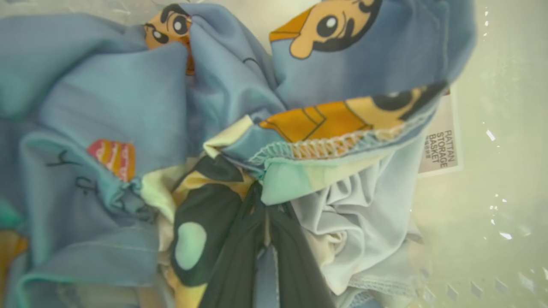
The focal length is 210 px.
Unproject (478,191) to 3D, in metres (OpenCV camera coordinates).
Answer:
(0.130, 0.027, 0.126)

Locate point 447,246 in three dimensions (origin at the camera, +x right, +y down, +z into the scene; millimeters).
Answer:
(118, 66, 136)

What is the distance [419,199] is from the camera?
137mm

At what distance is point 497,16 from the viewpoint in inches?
3.92

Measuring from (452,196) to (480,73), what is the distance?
7.6 centimetres

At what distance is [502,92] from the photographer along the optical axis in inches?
4.34

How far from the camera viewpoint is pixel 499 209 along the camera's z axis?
0.402 ft

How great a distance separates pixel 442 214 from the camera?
0.135 m

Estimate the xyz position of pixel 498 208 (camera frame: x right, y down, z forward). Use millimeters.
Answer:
(141, 38, 123)

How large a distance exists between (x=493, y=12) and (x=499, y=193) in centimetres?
10.4

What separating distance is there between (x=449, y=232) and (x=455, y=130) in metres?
0.069

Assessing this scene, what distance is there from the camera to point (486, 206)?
0.413ft

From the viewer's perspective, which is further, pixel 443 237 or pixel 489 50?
pixel 443 237

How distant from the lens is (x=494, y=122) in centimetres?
11.5

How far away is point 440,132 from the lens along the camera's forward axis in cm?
12.5

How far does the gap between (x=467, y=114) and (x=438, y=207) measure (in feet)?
0.201

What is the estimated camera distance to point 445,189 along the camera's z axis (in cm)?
13.2

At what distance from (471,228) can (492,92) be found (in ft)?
0.282
